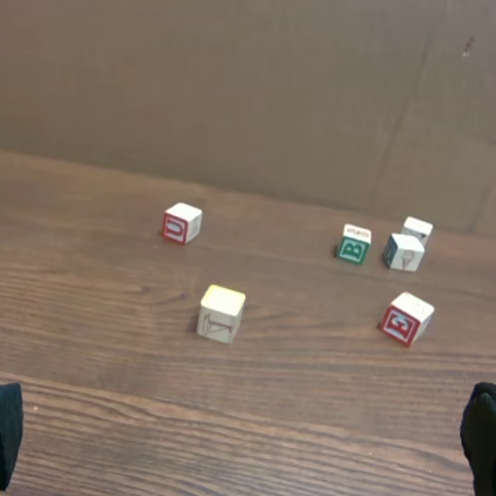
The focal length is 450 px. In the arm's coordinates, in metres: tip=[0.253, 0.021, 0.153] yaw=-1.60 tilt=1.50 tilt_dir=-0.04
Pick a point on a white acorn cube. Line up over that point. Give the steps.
White acorn cube: at (225, 301)
Spot straight below the gripper: below the picture
Offset right in the picture: about 0.023 m
Offset up in the picture: about 0.218 m
Picture right, in the arm's axes = (cos(yaw), sin(yaw)) = (cos(-1.60), sin(-1.60)) = (-0.029, -1.000)
Picture up, in the arm's axes = (-sin(yaw), cos(yaw)) = (1.000, -0.029)
Move = offset right * picture right + offset up * picture up = 0.023 * (-0.029, -1.000) + 0.218 * (1.000, -0.029) = (0.217, -0.029) m
Target = tip + move = (0.253, 0.021) + (0.217, -0.029) = (0.470, -0.008) m
Length of the move = sqrt(0.217^2 + (-0.029)^2) = 0.219 m
Lined up already (within 0.02 m)? 0.219 >= 0.02, so no
